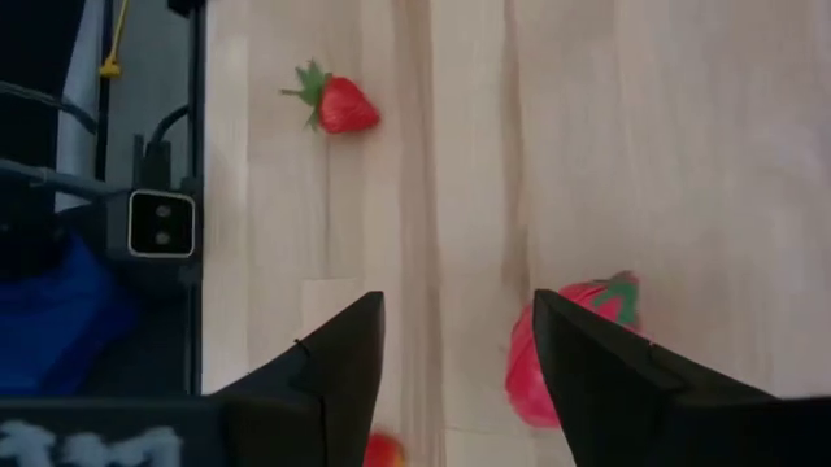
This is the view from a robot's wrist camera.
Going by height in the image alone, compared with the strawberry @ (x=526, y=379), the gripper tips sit higher.
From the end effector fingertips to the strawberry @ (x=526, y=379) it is 3.0 inches.
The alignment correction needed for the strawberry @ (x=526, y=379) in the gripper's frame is 1.3 inches right and 2.2 inches down.
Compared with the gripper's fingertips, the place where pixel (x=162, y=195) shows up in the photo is higher.
